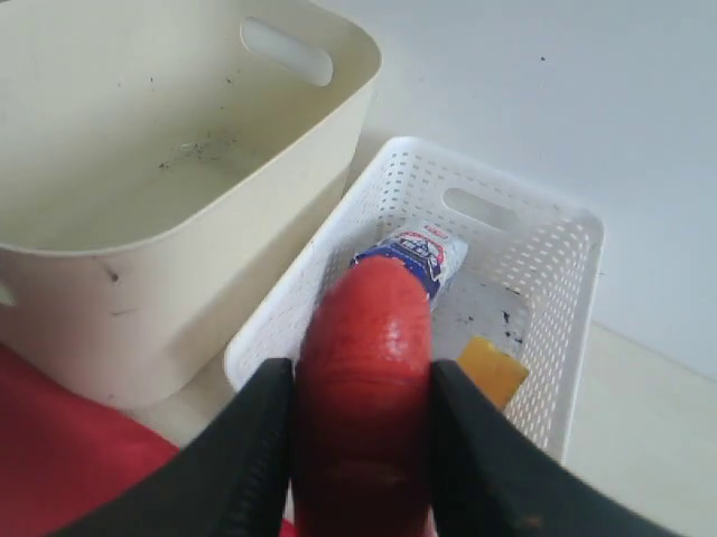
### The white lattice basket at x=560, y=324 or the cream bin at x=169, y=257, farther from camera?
the white lattice basket

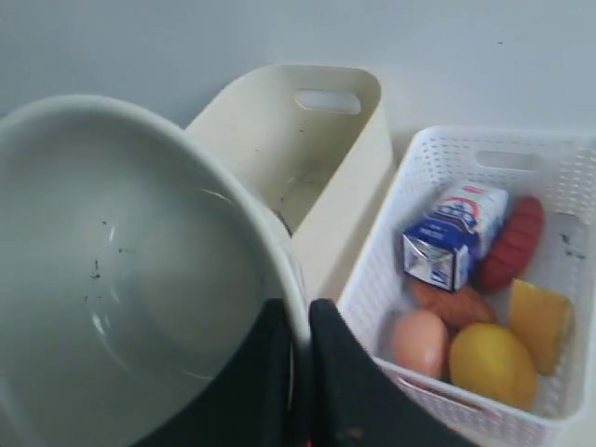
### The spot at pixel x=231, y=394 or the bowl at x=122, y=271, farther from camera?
the bowl at x=122, y=271

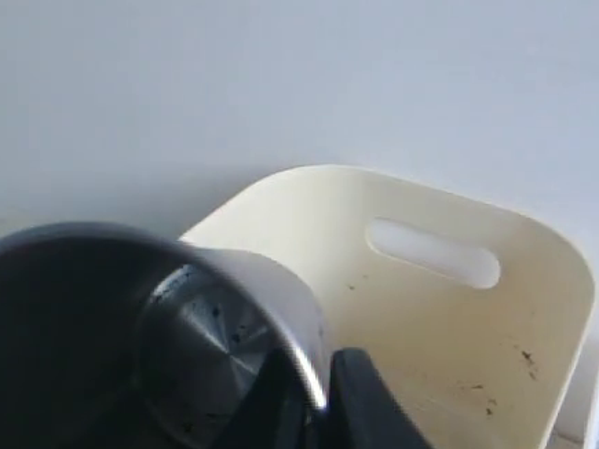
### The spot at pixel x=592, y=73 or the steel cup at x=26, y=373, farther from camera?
the spot at pixel x=592, y=73

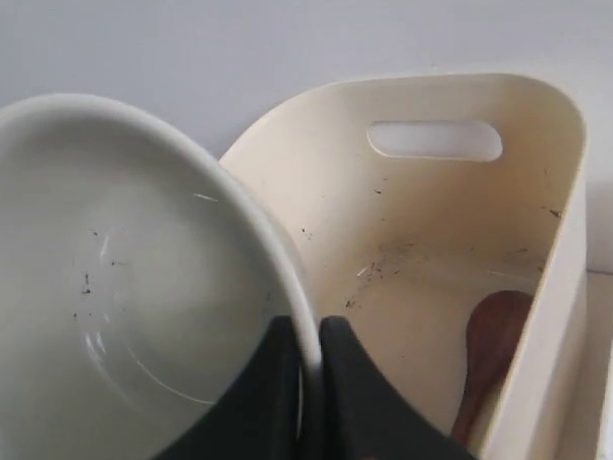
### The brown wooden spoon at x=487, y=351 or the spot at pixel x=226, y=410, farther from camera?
the brown wooden spoon at x=487, y=351

